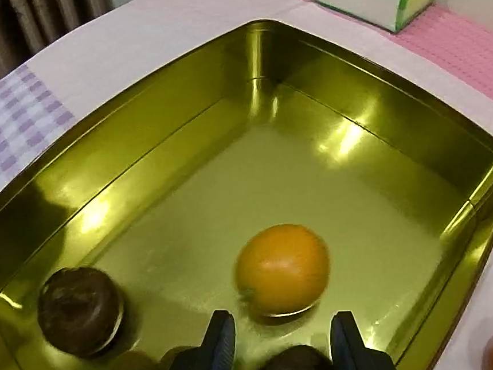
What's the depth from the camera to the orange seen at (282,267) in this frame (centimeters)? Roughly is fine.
13 centimeters
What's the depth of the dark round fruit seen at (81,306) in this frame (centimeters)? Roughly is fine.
12 centimeters
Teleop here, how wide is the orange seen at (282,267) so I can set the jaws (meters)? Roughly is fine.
0.04 meters
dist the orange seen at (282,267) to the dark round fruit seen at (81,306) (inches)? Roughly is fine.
3 inches
